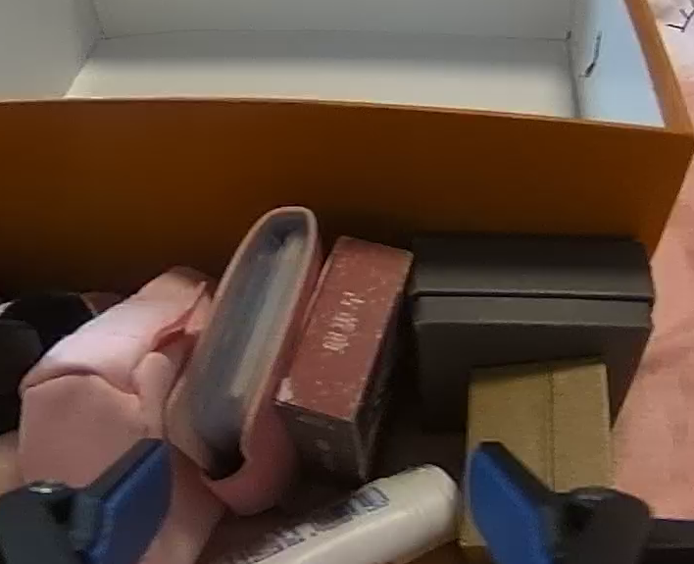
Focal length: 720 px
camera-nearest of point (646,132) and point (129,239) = Point (646,132)
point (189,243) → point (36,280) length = 82 millimeters
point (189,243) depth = 260 millimeters
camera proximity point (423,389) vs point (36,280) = Point (423,389)
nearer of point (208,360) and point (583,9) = Point (208,360)
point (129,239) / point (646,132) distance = 180 millimeters
